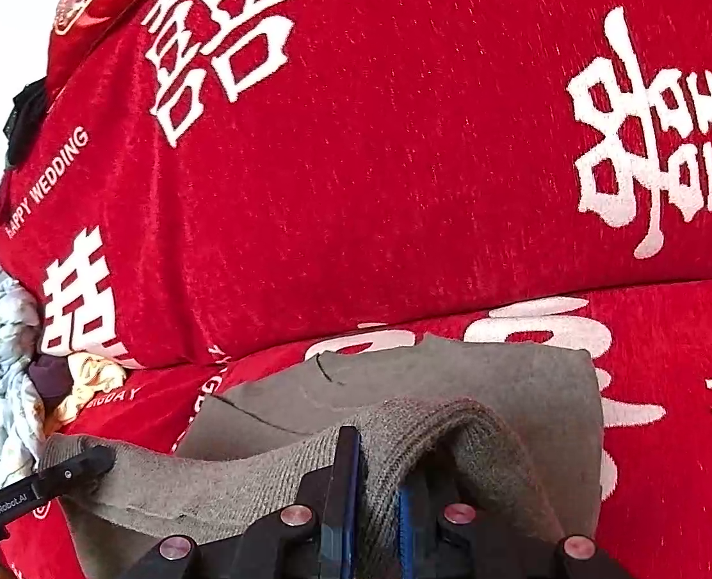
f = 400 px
Of the spot at pixel <177, 377> and the spot at pixel <134, 58>, the one nearer the lens is the spot at pixel <134, 58>.
The estimated depth of the spot at pixel <64, 362> from the camera is 65.6 cm.
Along the camera's viewing axis, the spot at pixel <118, 384> is 66.0 cm out.
